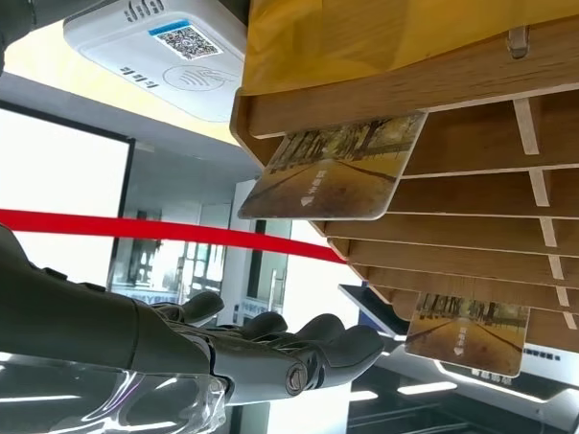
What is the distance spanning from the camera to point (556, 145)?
0.12 metres

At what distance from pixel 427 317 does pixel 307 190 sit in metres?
0.13

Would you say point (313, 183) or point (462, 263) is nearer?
point (313, 183)

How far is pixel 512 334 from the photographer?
0.636 feet

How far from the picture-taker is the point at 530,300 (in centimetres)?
19.3

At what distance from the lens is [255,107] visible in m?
0.16

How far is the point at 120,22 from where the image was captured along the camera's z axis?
0.555 feet

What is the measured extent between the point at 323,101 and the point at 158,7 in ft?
0.26

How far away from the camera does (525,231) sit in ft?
0.53

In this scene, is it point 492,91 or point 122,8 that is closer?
point 492,91

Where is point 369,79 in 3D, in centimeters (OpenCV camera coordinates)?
(2.5, -4.3, 13.0)

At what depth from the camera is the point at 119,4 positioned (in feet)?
0.55

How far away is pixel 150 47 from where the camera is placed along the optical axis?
18.3 centimetres

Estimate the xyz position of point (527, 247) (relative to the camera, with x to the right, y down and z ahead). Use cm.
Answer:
(8.8, 1.1, 15.6)

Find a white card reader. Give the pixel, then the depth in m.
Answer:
(171, 52), 0.185 m

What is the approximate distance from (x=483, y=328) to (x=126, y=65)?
21.4 centimetres

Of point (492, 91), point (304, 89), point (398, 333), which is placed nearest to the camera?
point (492, 91)

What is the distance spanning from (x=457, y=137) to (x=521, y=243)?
0.06 meters
